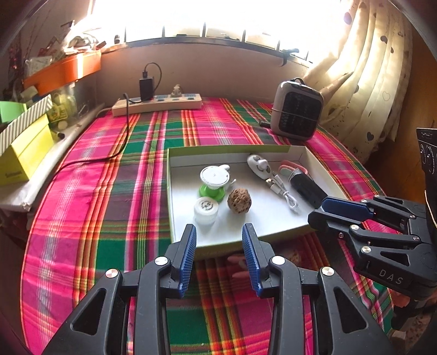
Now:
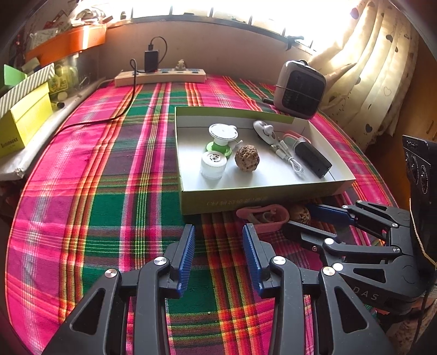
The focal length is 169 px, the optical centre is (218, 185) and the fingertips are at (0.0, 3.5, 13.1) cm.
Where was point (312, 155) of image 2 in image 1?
[308, 187]
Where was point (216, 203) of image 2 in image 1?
[207, 253]
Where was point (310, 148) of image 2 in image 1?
[306, 180]
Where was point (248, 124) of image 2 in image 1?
[243, 158]
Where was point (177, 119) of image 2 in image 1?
[170, 160]
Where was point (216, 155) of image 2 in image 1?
[208, 202]
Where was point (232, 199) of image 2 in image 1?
[221, 249]
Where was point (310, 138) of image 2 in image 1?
[307, 165]
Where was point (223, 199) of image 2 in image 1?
[212, 251]
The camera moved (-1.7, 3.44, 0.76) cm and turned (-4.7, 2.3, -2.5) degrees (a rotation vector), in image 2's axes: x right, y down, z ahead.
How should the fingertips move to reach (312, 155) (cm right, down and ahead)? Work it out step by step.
Same point in image 1: (308, 187)
Lens distortion: too large to triangulate
Depth ≈ 21.4 cm
Right of the camera ≈ 13.6 cm
Down from the camera ≈ -4.4 cm
Offset = (right, down, depth) - fingertips = (13.6, -4.4, 21.4) - (0.0, 3.5, 13.1) = (13.6, -7.9, 8.3) cm
Between the fingers? no
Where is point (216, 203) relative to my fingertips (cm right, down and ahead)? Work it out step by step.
Same point in image 1: (207, 253)
Lens distortion: too large to triangulate
Depth ≈ 14.1 cm
Right of the camera = (x - centre x) · depth / focal length = (216 - 218) · 14.1 / 169 = -0.2 cm
Down from the camera = (y - centre y) · depth / focal length = (203 - 185) · 14.1 / 169 = 1.5 cm
Offset = (right, down, depth) - fingertips = (-0.2, 1.5, 14.1) - (0.0, 3.5, 13.1) = (-0.2, -2.0, 1.0) cm
Between the fingers? no
